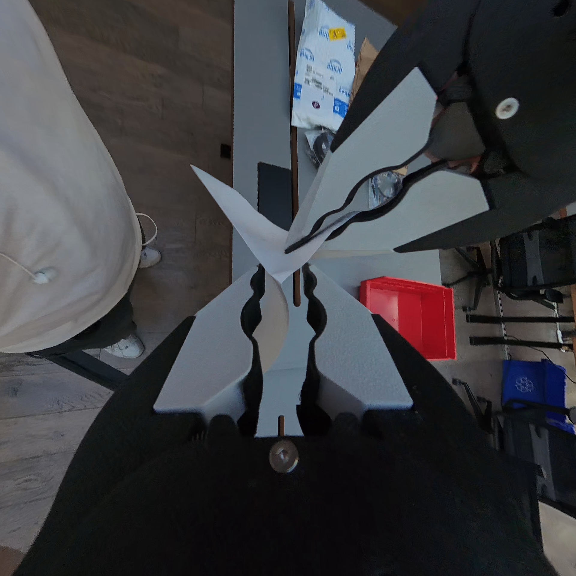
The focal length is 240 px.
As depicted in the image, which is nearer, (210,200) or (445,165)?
(445,165)

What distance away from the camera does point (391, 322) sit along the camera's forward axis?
75.7 cm

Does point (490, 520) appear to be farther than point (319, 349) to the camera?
No

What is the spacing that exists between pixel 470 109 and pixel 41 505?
170.4cm

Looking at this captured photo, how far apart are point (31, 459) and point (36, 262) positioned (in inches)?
52.73

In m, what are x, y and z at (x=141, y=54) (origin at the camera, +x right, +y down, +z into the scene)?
(-0.818, -1.303, 1.347)

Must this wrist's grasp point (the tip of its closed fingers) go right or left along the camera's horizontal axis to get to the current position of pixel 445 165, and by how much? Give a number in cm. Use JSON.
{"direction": "right", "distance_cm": 6.6}

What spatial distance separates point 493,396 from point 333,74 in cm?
303.3

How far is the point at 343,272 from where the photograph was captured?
2.302 feet

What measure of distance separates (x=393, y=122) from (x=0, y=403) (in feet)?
5.20

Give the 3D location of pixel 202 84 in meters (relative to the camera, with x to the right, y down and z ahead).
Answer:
(-0.524, -1.240, 1.474)

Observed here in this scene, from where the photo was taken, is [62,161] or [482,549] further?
[62,161]

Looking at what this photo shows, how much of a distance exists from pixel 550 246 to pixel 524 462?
162.5cm

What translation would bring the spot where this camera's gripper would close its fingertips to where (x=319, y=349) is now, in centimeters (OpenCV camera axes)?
(1.2, 3.4, -7.4)

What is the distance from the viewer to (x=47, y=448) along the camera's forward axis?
101.9cm

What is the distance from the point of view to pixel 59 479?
1.02 meters

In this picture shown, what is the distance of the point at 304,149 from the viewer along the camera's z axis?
0.69 m

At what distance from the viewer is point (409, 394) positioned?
66 mm

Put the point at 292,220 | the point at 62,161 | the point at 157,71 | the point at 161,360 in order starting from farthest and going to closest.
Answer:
1. the point at 157,71
2. the point at 292,220
3. the point at 62,161
4. the point at 161,360

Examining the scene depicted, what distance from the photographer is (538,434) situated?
153.5 centimetres

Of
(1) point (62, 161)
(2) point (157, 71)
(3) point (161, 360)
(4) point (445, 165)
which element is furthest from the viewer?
(2) point (157, 71)

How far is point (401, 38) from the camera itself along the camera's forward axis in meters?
0.09

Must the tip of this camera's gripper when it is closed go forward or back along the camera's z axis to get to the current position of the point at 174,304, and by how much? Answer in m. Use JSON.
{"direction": "forward", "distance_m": 1.128}

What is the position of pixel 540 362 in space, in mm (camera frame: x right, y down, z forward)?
(2355, 699, 2257)

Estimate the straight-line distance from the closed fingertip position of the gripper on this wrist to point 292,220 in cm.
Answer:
52.3

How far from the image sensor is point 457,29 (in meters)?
0.08

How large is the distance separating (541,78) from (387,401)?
11.1 centimetres
